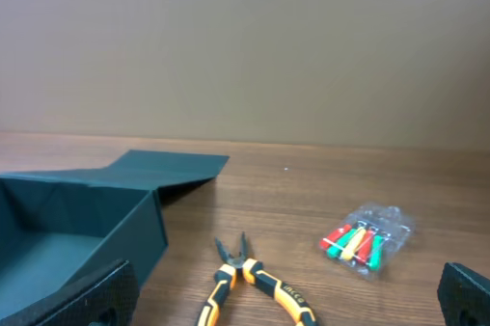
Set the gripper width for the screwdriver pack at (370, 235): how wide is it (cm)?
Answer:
7.0 cm
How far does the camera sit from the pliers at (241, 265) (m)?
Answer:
0.324 m
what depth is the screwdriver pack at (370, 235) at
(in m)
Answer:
0.365 m
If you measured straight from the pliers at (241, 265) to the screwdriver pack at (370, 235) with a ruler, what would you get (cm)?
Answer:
15.2 cm
